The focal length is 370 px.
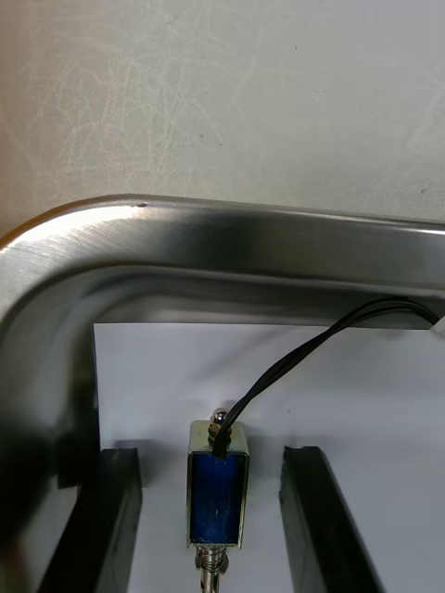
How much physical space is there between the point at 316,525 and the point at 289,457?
0.79 inches

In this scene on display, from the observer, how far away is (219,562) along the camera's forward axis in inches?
3.98

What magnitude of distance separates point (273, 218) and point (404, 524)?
114 mm

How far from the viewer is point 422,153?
0.303ft

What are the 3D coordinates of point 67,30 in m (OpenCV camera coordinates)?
(-0.034, -0.059, 0.082)

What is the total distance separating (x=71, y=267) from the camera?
6.3 cm

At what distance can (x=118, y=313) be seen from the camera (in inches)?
3.60

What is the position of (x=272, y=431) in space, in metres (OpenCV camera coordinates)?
(0.017, 0.041, 0.104)

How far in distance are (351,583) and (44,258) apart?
7.8 cm

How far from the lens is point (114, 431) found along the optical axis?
0.100m

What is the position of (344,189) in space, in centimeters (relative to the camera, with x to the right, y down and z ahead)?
(3.4, -2.5, 9.3)

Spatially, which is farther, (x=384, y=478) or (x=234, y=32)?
(x=384, y=478)

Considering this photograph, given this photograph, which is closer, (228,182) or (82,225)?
(82,225)

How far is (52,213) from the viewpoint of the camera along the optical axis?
62 mm

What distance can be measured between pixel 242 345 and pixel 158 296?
0.026m

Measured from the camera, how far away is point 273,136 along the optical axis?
0.294ft

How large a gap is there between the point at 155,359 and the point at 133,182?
4.6 cm

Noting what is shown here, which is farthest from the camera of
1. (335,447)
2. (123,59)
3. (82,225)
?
(335,447)

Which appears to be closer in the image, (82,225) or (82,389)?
(82,225)

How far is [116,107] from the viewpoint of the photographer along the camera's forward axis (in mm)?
86

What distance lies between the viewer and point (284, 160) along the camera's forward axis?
9.1 centimetres

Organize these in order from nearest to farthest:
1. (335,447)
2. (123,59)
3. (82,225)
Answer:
(82,225) < (123,59) < (335,447)

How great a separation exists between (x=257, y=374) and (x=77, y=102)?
0.082 meters
